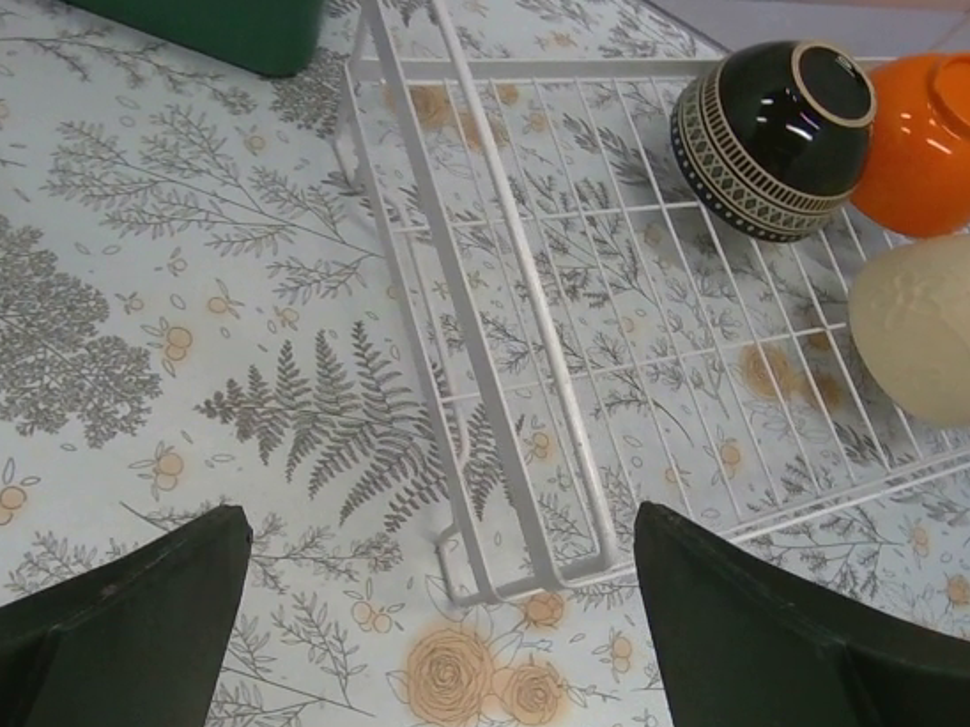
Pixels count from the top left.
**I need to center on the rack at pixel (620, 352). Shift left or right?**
Aligning the TCP with the rack requires a shift to the right.

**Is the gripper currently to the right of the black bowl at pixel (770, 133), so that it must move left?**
no

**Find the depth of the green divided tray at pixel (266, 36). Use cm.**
From where the picture was taken, the green divided tray is about 34.2 cm away.

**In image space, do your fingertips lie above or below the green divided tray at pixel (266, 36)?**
The fingertips appear below the green divided tray at pixel (266, 36) in the frame.

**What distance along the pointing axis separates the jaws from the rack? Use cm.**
The fingertips would draw level with the rack after a forward move of 20.3 cm.

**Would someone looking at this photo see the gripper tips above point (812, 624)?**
Yes.

